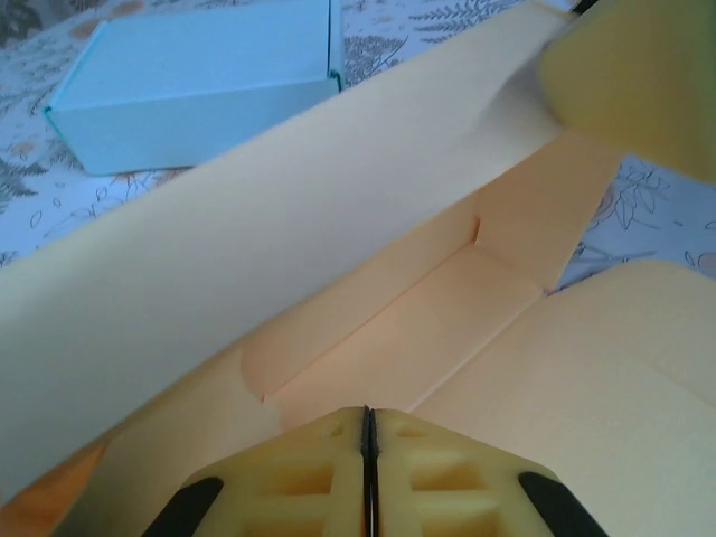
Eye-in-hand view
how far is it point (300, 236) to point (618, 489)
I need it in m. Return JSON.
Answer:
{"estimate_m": 0.13}
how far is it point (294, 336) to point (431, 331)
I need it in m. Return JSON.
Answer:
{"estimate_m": 0.05}
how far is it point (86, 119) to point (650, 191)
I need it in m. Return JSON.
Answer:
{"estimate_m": 0.28}
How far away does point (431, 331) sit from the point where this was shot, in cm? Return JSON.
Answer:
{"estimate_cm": 17}
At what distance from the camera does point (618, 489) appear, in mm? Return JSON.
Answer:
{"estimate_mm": 133}
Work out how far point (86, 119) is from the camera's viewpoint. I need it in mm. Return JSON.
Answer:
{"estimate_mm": 219}
